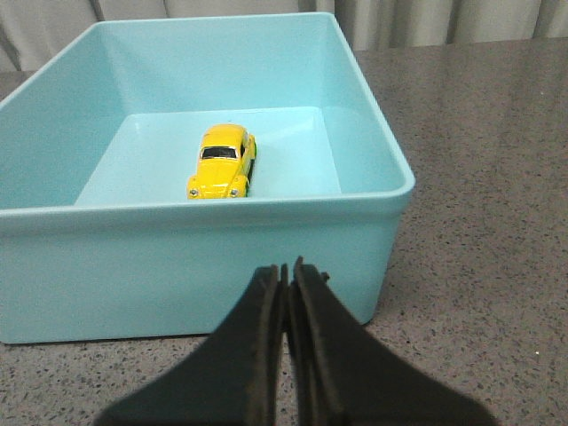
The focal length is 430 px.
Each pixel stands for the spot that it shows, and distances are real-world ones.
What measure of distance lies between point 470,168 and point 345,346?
1.136 feet

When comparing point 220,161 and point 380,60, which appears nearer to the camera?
point 220,161

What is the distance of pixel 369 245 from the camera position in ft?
0.68

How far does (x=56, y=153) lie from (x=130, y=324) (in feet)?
0.52

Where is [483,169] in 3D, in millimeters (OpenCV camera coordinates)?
(173, -21, 382)

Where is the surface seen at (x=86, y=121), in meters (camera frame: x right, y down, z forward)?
(-0.172, -0.063, 0.380)

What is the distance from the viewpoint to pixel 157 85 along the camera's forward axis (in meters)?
0.47

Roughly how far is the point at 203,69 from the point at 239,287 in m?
0.31

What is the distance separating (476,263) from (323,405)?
258 mm

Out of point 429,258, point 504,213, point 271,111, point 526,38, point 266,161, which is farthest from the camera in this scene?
point 526,38

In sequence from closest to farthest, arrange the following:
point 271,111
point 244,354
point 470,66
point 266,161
point 244,354
point 266,161
point 271,111
point 470,66

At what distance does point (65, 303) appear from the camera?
8.85 inches

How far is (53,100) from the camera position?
1.076ft

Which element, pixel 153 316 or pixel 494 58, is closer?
pixel 153 316

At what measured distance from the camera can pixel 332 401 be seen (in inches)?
2.39

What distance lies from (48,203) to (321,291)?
0.27m

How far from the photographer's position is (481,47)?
63.8cm

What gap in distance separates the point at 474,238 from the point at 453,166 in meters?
0.10

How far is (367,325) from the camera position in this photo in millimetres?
255

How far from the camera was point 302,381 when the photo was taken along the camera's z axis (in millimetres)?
95

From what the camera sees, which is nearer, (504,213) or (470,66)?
(504,213)

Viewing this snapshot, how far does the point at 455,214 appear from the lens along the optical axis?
1.096 feet

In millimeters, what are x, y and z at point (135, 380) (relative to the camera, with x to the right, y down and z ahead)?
(-79, 99, 232)
